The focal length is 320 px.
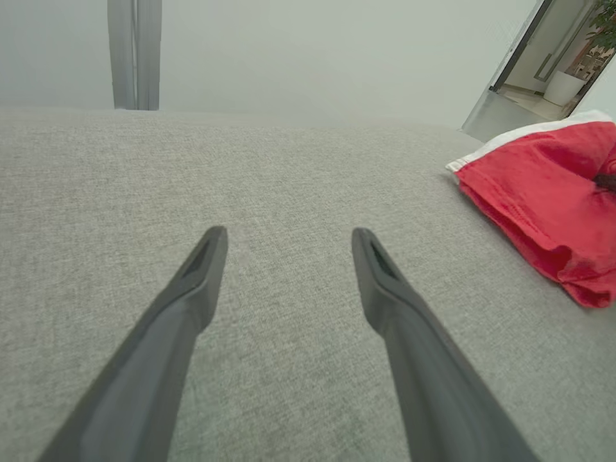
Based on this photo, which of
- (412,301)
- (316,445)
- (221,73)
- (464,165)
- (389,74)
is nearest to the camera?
(412,301)

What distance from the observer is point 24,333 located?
0.10 meters

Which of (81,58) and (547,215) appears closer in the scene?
(547,215)

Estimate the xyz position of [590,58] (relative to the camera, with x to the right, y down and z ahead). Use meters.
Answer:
(2.779, -1.696, 3.096)

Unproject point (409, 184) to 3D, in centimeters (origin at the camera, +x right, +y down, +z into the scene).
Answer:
(9.3, -4.3, 29.1)

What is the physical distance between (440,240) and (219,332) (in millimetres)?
173

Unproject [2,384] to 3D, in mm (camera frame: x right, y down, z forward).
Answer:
(-97, 49, 89)

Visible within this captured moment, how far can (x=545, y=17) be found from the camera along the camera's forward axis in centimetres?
303.6

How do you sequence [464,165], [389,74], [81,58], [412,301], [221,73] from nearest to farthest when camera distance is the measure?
[412,301] → [464,165] → [81,58] → [221,73] → [389,74]

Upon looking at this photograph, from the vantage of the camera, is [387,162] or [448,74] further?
[448,74]

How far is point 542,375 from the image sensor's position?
0.564ft

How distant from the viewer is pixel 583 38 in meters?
3.13

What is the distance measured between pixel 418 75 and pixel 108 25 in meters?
0.71

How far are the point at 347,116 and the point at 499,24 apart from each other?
0.49m

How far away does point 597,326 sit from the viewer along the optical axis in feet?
0.73

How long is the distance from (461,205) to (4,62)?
62.0 centimetres

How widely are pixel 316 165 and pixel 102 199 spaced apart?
0.16 metres

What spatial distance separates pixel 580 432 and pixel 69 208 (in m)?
0.28

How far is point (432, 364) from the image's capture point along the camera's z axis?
6.8cm

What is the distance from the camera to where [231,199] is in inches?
7.57

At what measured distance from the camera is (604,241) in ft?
0.80

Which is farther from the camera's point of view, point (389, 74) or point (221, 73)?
point (389, 74)

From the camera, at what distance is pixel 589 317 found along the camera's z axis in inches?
8.93
